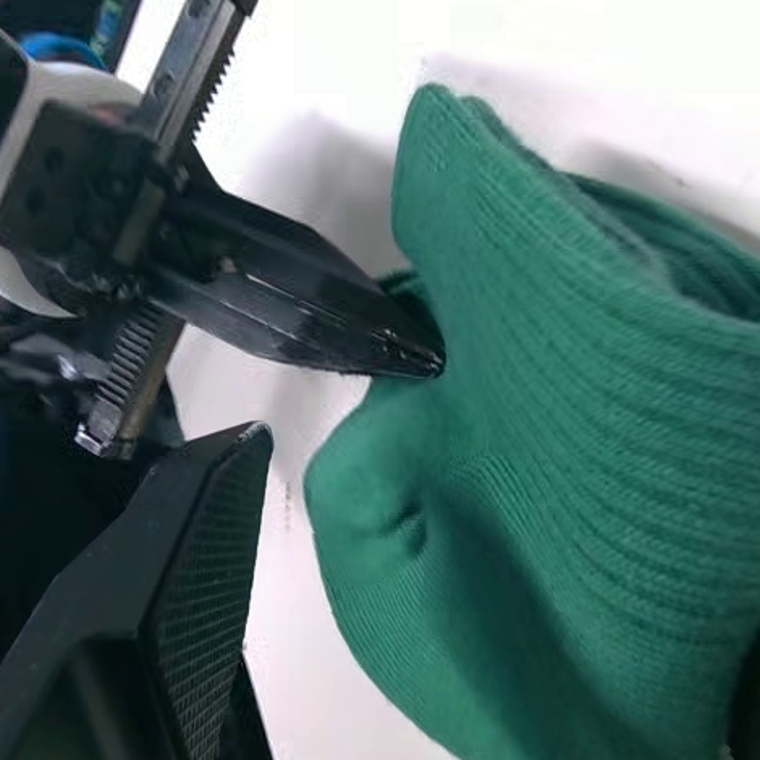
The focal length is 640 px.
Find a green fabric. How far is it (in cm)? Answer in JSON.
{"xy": [608, 526], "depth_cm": 6.6}
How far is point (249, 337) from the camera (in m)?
0.142
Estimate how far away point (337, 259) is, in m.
0.138
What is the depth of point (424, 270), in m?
0.121
